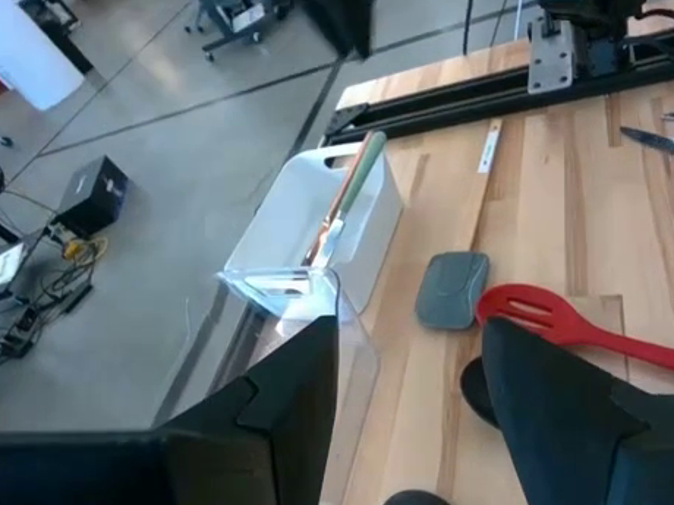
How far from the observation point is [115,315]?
2.361 m

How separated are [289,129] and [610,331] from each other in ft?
8.467

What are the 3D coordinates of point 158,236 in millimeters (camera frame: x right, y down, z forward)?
(-963, -87, 2651)

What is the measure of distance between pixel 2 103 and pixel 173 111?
11.745 ft

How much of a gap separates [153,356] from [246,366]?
169.1 cm

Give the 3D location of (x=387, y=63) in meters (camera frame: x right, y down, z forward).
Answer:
(0.300, -1.106, 2.759)

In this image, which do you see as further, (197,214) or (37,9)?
(37,9)

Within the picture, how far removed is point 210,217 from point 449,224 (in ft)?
7.191

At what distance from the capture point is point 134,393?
1.938 meters

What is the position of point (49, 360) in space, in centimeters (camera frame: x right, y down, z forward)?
(-137.8, 52.2, 236.1)

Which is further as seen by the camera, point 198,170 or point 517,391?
point 198,170

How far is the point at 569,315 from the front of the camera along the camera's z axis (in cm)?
36.2

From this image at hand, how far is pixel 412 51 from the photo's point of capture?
2717 millimetres

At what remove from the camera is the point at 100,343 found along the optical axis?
225.9 cm

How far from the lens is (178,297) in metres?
2.213

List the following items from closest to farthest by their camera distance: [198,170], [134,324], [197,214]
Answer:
[134,324] < [197,214] < [198,170]

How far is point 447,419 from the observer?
0.370 metres

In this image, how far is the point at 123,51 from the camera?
5.416 metres

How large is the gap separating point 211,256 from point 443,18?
6.417ft

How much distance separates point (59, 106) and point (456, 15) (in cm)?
461.1

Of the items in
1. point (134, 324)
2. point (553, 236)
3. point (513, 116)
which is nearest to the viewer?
point (553, 236)

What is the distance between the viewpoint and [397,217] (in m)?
0.545

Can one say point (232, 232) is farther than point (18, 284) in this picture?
No
